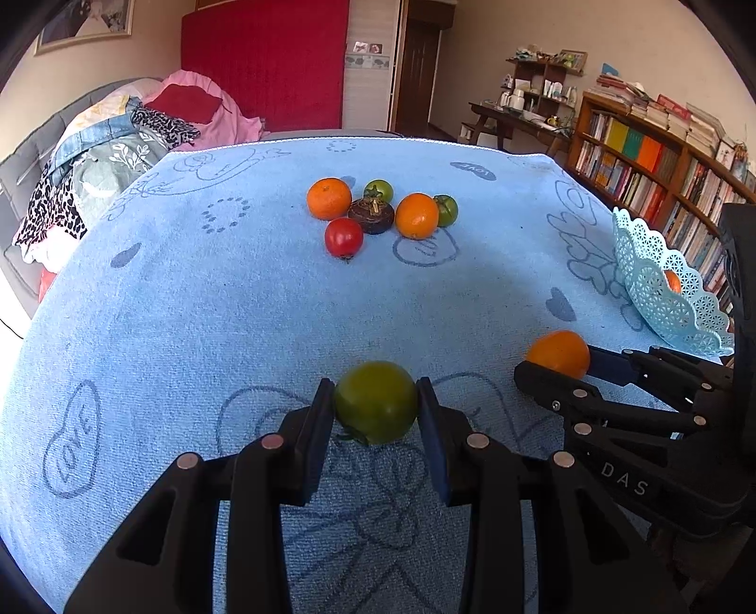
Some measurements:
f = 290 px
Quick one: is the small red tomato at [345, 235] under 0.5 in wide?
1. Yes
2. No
2.
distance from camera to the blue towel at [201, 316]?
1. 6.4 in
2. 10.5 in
1.
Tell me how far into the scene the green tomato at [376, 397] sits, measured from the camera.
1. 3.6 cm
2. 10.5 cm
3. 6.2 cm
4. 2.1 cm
2.
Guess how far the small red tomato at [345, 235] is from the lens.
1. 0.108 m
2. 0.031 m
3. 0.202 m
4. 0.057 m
3.
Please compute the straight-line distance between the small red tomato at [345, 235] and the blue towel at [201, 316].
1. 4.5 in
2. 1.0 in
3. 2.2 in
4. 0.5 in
1.
